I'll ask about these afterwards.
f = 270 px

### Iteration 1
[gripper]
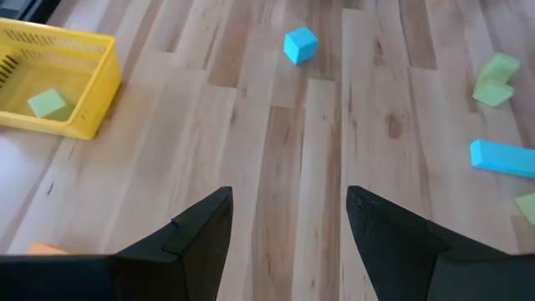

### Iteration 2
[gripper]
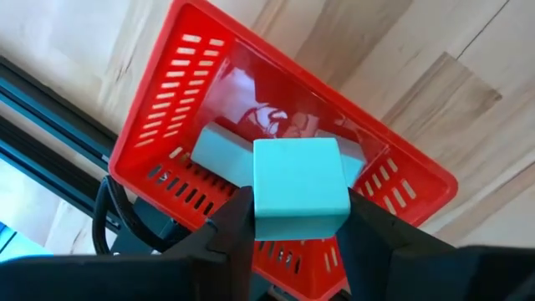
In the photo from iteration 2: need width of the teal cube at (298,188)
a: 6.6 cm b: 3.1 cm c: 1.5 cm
b
